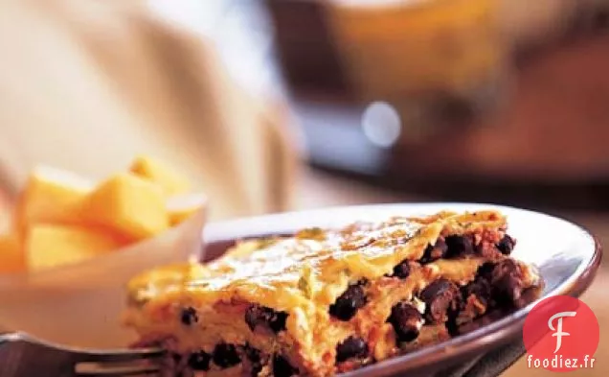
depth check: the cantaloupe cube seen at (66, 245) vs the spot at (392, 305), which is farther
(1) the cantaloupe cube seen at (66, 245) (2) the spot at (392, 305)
1

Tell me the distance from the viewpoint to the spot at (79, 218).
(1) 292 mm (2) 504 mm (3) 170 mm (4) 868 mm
2

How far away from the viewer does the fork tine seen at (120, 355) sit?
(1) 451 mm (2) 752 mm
1

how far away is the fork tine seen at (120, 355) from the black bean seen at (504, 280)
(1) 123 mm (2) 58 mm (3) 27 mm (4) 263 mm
1

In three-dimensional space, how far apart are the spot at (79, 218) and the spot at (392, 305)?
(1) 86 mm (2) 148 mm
2

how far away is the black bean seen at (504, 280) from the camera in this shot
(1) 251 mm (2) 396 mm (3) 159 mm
2

